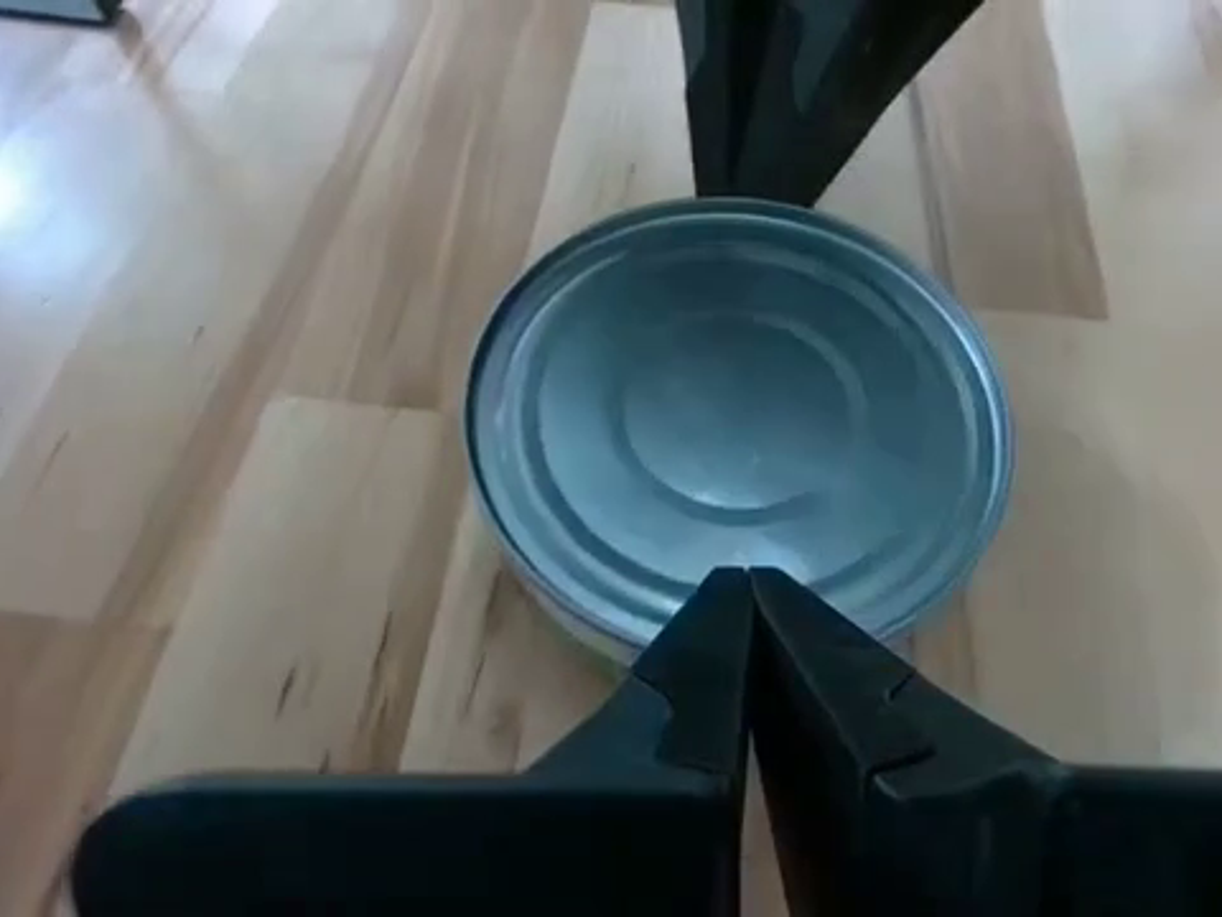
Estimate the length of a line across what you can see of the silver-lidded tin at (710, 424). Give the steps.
Physical size ≈ 8.3 cm
Edges: (470, 443), (1003, 402)
Size in the image = √((1003 − 470)² + (443 − 402)²) = 535 px
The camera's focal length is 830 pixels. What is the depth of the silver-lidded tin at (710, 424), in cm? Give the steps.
Distance = focal length × physical size / size in the image = 830 × 8.3 / 535 = 12.9 cm
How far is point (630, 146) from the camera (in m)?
0.207
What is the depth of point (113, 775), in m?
0.129
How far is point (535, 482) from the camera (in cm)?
12.3
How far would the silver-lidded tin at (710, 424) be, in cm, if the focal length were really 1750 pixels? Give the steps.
Distance = focal length × physical size / size in the image = 1750 × 8.3 / 535 = 27.1 cm
